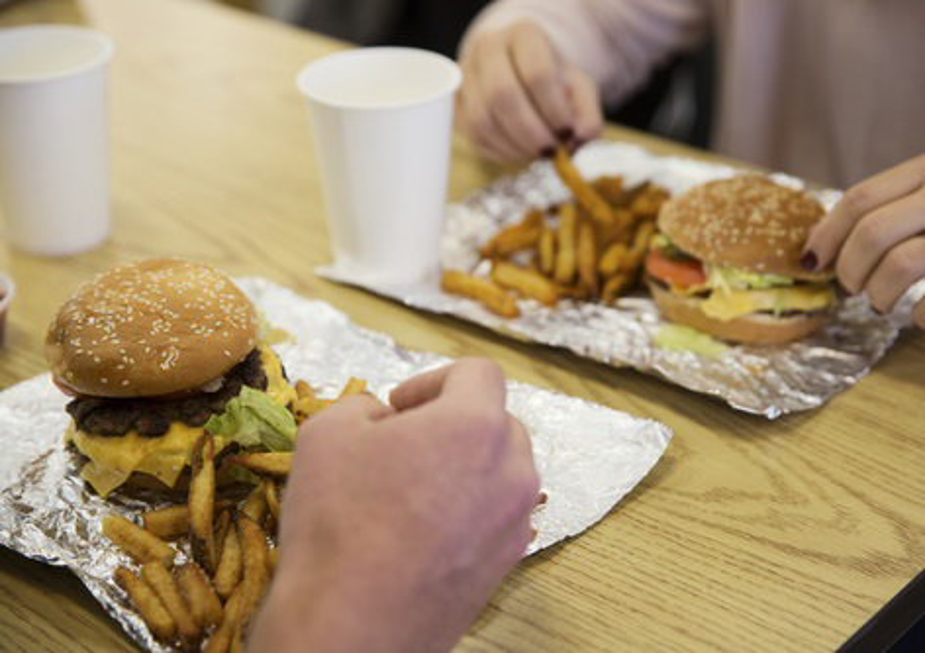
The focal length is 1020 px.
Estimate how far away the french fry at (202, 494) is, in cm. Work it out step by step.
Edges: (204, 433), (206, 570)
Physical size ≈ 5.7 cm
Apparent size = √((206 − 204)² + (570 − 433)²) = 137 px
Depth = focal length × physical size / apparent size = 1020 × 5.7 / 137 = 42.4 cm
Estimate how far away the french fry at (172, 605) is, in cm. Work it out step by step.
Edges: (149, 562), (197, 641)
Physical size ≈ 3.6 cm
Apparent size = √((197 − 149)² + (641 − 562)²) = 92 px
Depth = focal length × physical size / apparent size = 1020 × 3.6 / 92 = 39.9 cm
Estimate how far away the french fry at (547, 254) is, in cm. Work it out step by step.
Edges: (546, 226), (546, 275)
Physical size ≈ 3.2 cm
Apparent size = 275 − 226 = 49 px
Depth = focal length × physical size / apparent size = 1020 × 3.2 / 49 = 66.6 cm
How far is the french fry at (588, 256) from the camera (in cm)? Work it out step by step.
Edges: (587, 221), (587, 291)
Physical size ≈ 4.5 cm
Apparent size = 291 − 221 = 70 px
Depth = focal length × physical size / apparent size = 1020 × 4.5 / 70 = 65.6 cm
